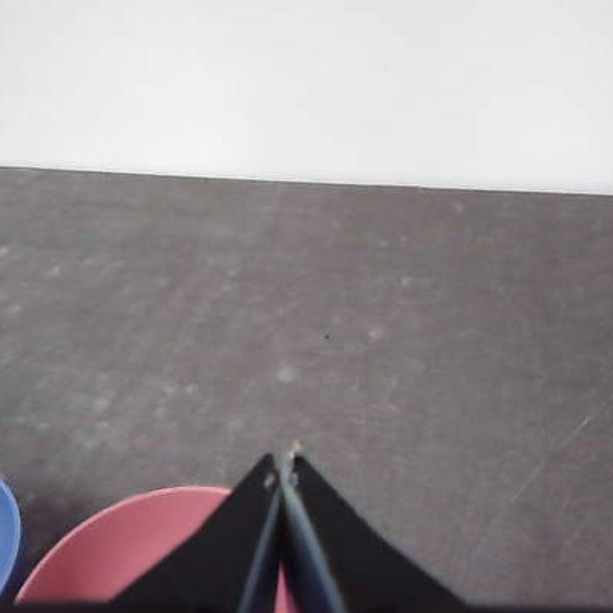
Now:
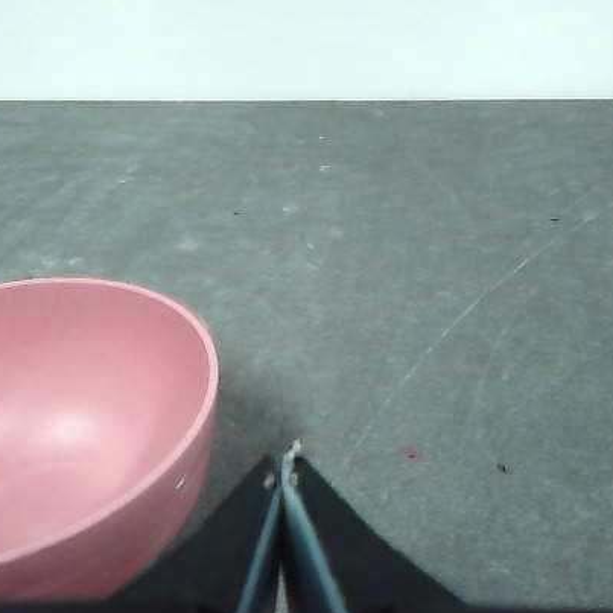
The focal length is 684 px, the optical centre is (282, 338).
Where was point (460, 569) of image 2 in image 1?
out of view
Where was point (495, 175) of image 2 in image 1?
[566, 301]
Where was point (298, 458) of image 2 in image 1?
on the gripper
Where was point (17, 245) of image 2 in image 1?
[141, 366]
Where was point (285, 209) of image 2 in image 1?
[371, 333]
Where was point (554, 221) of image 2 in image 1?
out of view
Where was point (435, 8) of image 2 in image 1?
[518, 109]
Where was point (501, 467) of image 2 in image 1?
out of view
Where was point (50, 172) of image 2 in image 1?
[161, 274]
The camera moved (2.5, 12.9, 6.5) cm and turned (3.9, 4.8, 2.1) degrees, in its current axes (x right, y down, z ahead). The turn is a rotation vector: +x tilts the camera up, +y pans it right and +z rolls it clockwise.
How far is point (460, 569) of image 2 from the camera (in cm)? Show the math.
Same point in image 1: out of view, so can't triangulate
Estimated depth ≈ 24.7 cm
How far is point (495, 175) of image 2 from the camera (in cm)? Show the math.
Same point in image 1: (566, 301)
Lens distortion: small
Corrected for the turn = (566, 301) rotated by (-3.9, -4.8, -2.1) degrees = (500, 339)
Shift in y = 339 − 175 = 164 px
Pixels from centre = 339 − 338 = 1 px
Depth = (focal length × move down − pixels from centre × move ahead) / shift = (684 × 12.9 − 1 × 6.5) / 164 = (8823.6 − 6.5) / 164 = 8817.1 / 164 = 53.8 cm
